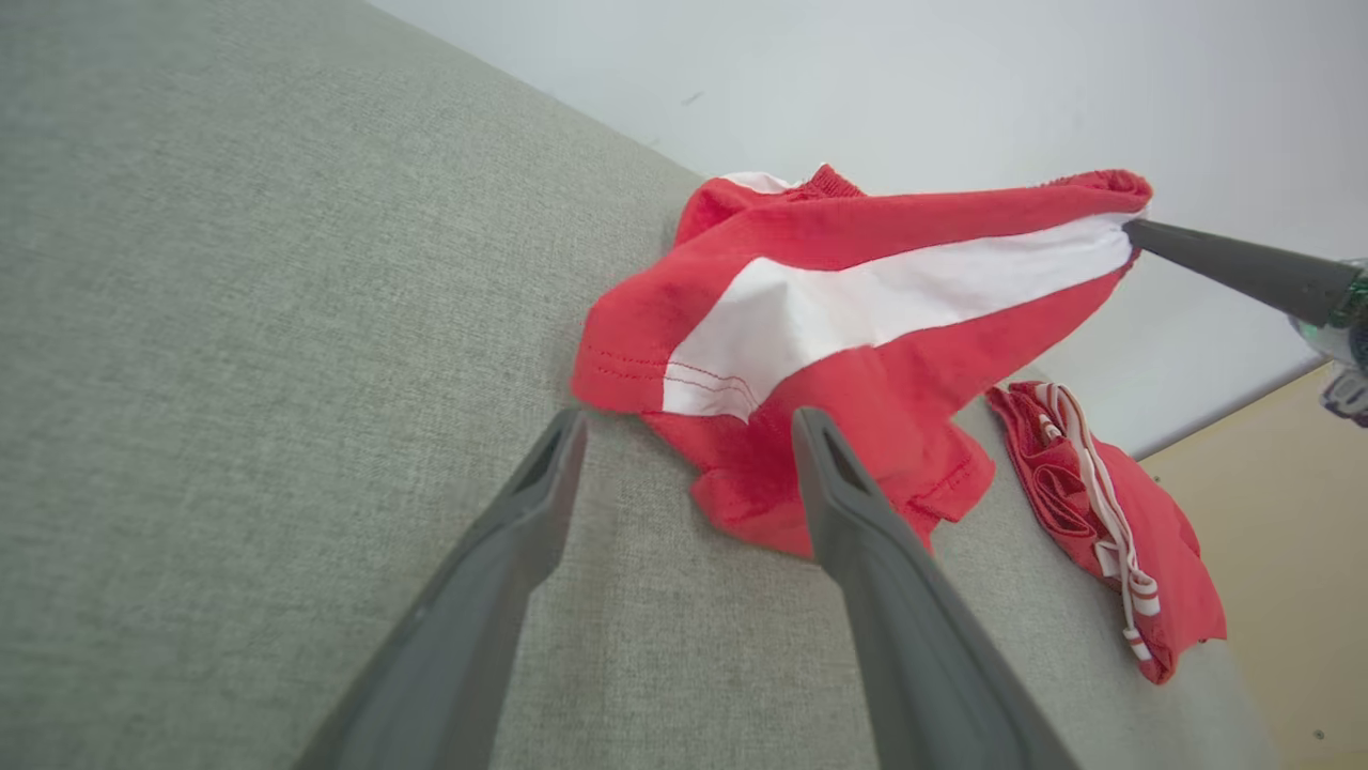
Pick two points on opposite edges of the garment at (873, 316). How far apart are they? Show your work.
Physical size ≈ 15.8 cm
Edge pixels: (690, 198), (983, 387)
Size in pixels = √((983 - 690)² + (387 - 198)²) = 349 px
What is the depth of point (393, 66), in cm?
23.9
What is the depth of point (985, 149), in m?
0.56
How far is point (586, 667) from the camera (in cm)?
12.8
